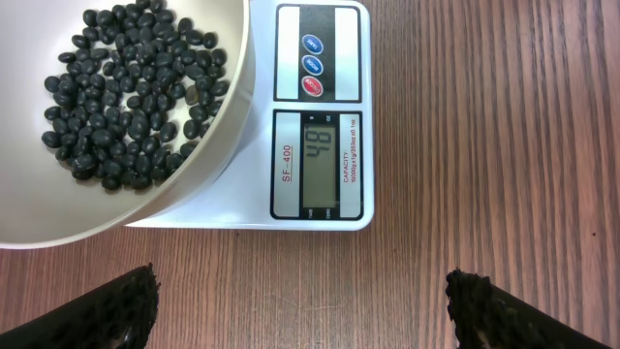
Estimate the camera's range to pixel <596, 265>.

about 0.190 meters

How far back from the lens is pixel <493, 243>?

about 0.196 meters

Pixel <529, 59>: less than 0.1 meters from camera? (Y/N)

N

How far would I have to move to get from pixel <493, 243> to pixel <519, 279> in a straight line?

about 0.026 meters

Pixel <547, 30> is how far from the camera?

about 0.214 meters

